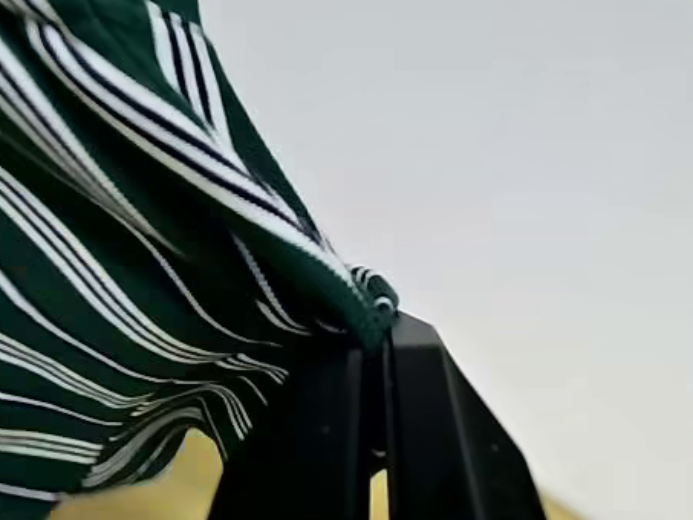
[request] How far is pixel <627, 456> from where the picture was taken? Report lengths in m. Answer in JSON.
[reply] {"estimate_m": 0.430}
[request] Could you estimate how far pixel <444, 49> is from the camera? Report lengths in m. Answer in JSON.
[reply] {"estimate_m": 0.376}
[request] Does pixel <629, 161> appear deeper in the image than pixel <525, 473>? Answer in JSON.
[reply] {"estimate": true}
